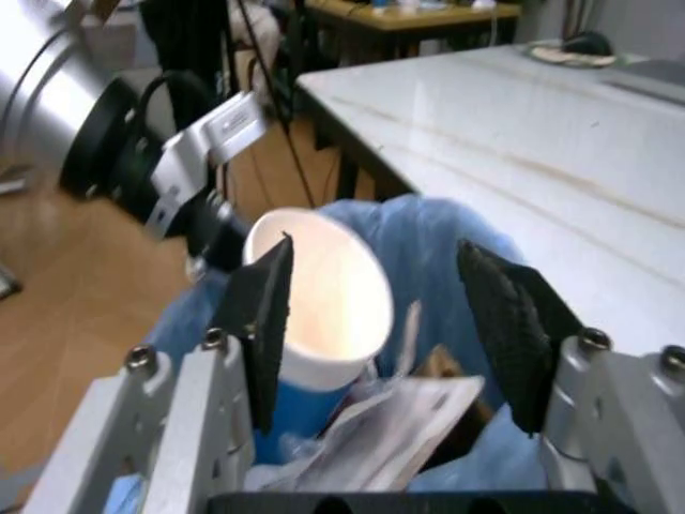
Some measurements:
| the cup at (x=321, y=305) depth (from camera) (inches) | 8.2 |
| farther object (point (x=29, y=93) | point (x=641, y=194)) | point (x=641, y=194) |
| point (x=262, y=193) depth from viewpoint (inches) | 82.7 |
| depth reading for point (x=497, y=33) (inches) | 68.1 |
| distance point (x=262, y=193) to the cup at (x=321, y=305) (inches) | 77.6 |
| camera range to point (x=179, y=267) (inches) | 63.9 |
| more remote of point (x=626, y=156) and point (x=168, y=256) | point (x=168, y=256) |
